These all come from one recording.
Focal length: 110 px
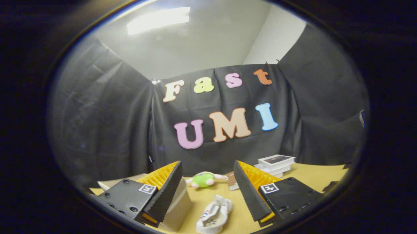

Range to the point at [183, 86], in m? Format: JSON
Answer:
{"estimate_m": 1.252}
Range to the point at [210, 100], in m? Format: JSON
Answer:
{"estimate_m": 1.144}
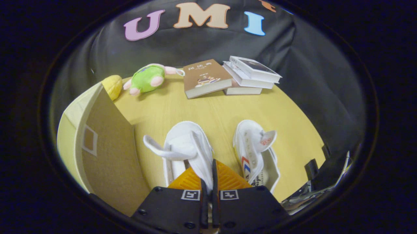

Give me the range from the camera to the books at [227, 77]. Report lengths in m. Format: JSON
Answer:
{"estimate_m": 0.336}
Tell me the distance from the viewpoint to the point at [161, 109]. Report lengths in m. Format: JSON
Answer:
{"estimate_m": 0.317}
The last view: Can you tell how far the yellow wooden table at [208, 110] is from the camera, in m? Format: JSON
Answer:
{"estimate_m": 0.333}
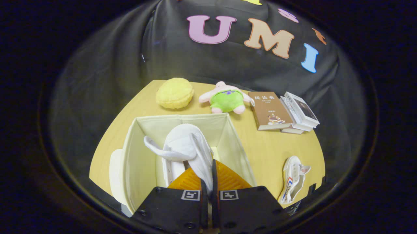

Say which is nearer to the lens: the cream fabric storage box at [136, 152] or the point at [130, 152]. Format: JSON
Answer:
{"estimate": "point at [130, 152]"}
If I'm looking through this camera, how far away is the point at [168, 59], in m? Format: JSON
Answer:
{"estimate_m": 0.658}
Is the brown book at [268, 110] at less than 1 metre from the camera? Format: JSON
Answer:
{"estimate": true}
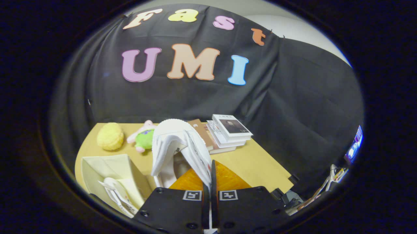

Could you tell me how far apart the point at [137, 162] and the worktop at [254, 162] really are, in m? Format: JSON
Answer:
{"estimate_m": 0.585}
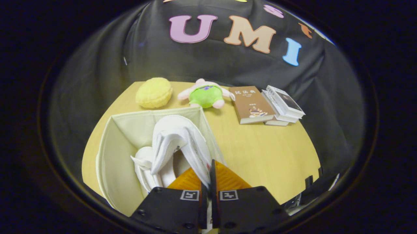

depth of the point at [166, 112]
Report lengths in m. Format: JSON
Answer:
{"estimate_m": 0.188}
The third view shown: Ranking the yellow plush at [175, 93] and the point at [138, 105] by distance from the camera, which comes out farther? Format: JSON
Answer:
{"estimate": "point at [138, 105]"}
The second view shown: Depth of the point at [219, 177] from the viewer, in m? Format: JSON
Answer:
{"estimate_m": 0.097}
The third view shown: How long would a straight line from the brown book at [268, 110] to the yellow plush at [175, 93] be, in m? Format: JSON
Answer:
{"estimate_m": 0.428}
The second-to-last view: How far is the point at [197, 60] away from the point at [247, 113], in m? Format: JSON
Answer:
{"estimate_m": 0.748}
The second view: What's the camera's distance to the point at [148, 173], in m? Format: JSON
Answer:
{"estimate_m": 0.179}
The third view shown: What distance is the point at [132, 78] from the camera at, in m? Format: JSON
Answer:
{"estimate_m": 0.641}
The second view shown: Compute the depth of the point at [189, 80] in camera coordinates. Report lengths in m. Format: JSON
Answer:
{"estimate_m": 0.372}
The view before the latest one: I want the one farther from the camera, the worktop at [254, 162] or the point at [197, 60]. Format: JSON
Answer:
{"estimate": "point at [197, 60]"}
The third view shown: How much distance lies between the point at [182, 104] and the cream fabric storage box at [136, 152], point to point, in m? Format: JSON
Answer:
{"estimate_m": 0.295}
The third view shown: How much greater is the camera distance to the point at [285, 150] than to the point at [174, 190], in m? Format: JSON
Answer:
{"estimate_m": 0.301}
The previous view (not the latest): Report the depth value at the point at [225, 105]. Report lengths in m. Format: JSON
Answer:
{"estimate_m": 0.957}
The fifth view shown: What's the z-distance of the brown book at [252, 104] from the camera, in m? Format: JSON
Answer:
{"estimate_m": 0.468}
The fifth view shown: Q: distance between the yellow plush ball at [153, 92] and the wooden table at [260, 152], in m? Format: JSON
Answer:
{"estimate_m": 0.492}
